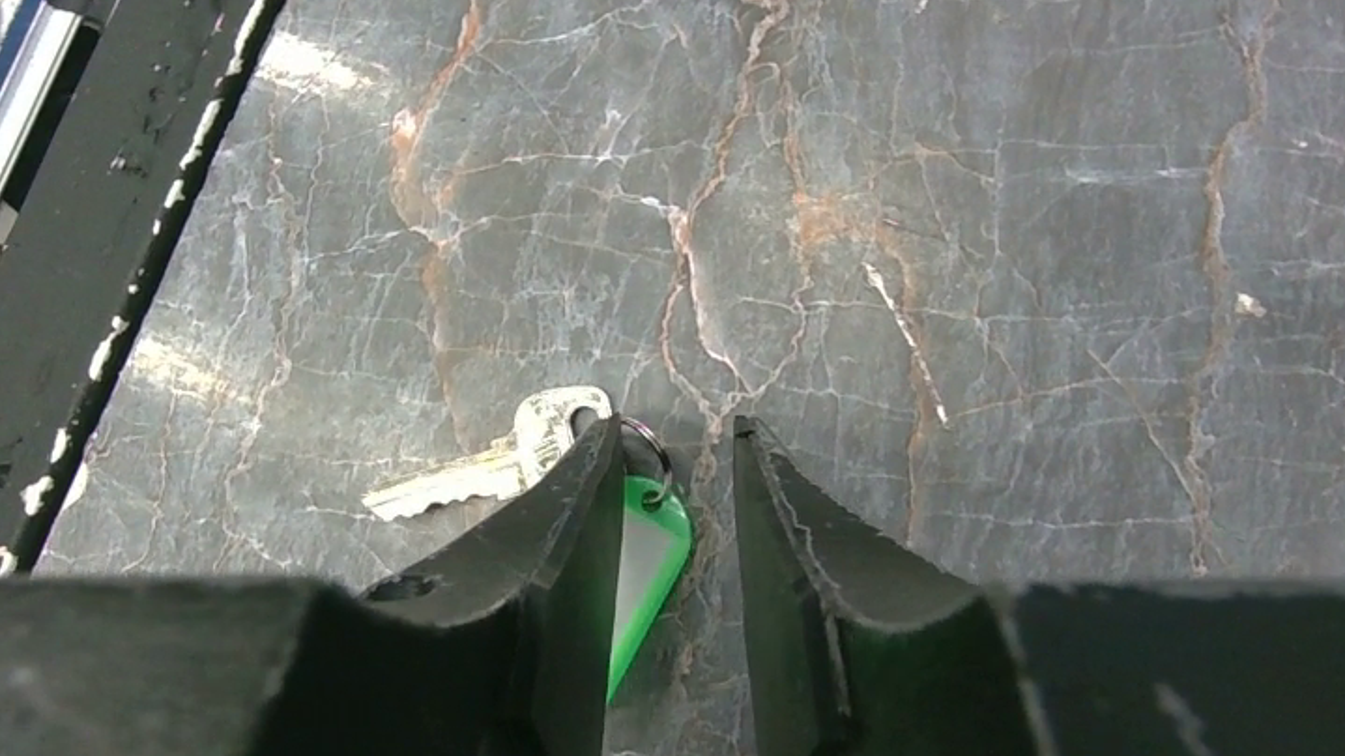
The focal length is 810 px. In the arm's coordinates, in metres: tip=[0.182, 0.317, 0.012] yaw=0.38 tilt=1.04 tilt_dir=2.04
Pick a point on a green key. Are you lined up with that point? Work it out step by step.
Green key: at (657, 534)
Going straight down, the gripper lands at: (681, 433)
Error right in the picture ≈ -0.003 m
Error up in the picture ≈ -0.019 m
Picture right, in the arm's axes = (cos(yaw), sin(yaw)) = (cos(0.38), sin(0.38)) = (0.929, 0.371)
Picture up, in the arm's axes = (-sin(yaw), cos(yaw)) = (-0.371, 0.929)
Move = error right * picture right + error up * picture up = -0.003 * (0.929, 0.371) + (-0.019) * (-0.371, 0.929) = (0.004, -0.019) m
Goal = tip + move = (0.182, 0.317) + (0.004, -0.019) = (0.186, 0.298) m
Distance to move = sqrt(0.004^2 + (-0.019)^2) = 0.019 m
Lined up (within 0.02 m)? 0.019 < 0.02, so yes
